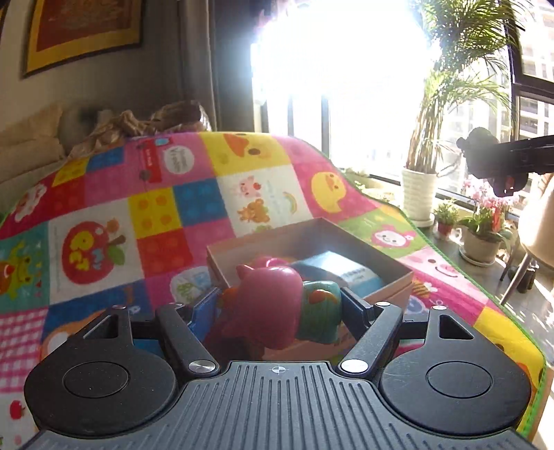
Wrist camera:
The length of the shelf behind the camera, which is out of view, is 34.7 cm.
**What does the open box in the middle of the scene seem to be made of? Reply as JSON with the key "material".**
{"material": "cardboard"}

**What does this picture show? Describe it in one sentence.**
A robot gripper is in front of an open box on a colourful patchwork mat, in a room with a bright window and potted plants.

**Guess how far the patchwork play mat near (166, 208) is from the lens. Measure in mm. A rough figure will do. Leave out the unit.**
499

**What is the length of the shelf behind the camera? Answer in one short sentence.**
The shelf is 34.7 cm long.

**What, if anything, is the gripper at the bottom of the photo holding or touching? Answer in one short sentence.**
It seems to be holding a rounded pinkish-red and green object between its jaws.

